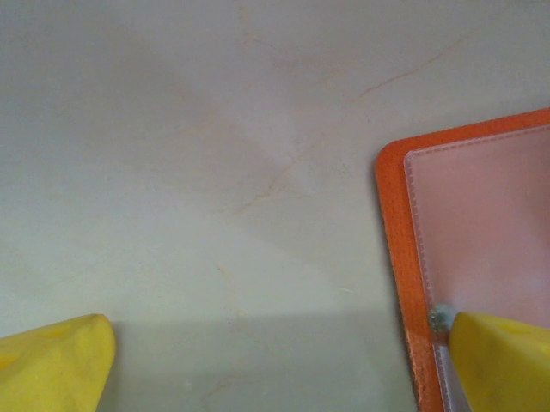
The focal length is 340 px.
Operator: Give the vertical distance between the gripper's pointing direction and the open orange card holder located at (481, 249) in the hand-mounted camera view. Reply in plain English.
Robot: 2 cm up in the wrist view.
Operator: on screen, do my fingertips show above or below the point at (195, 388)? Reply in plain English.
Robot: The fingertips appear above the point at (195, 388) in the image.
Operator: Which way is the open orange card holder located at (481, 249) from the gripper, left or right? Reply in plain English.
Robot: My answer: right.
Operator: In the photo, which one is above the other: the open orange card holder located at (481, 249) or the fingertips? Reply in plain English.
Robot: The open orange card holder located at (481, 249) appears above the fingertips in the photo.
